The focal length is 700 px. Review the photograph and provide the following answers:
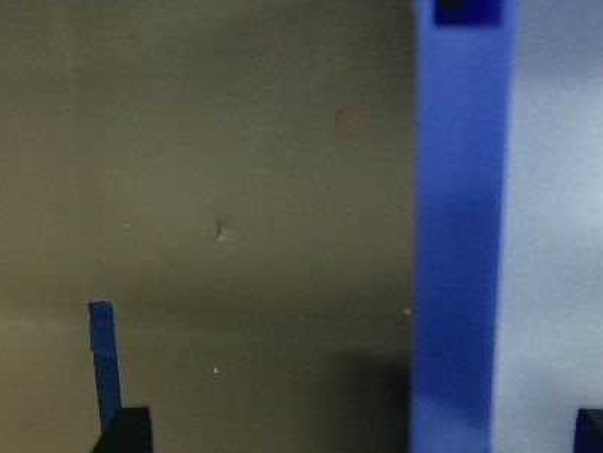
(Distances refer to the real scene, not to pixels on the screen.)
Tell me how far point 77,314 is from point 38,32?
0.341ft

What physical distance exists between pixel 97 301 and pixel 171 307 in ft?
0.095

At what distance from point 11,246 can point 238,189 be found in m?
0.092

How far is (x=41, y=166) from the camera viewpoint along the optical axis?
0.817 feet

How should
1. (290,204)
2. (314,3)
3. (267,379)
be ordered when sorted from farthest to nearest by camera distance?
1. (267,379)
2. (290,204)
3. (314,3)

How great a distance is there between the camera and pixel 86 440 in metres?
0.281

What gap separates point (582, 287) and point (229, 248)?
11.8 centimetres

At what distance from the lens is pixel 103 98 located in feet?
0.780

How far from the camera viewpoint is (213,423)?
268 millimetres

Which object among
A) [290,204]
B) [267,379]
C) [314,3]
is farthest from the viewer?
[267,379]

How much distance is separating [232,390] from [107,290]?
6.0 centimetres

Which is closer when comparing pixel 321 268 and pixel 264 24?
pixel 264 24

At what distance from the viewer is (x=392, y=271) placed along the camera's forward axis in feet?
0.780

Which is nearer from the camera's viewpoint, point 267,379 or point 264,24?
point 264,24

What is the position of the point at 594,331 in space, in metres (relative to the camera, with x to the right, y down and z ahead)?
(0.096, 0.034, 0.230)

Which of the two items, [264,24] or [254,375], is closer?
[264,24]

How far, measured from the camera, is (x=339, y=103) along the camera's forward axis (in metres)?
0.225

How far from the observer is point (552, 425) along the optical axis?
0.799ft

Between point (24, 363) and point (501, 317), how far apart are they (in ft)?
0.595

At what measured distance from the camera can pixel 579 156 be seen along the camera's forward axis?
216 millimetres

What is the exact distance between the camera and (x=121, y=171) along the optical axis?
24.4cm

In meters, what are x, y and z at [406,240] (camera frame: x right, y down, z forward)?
(0.035, 0.005, 0.234)

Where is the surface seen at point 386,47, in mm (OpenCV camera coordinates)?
(27, -56, 217)
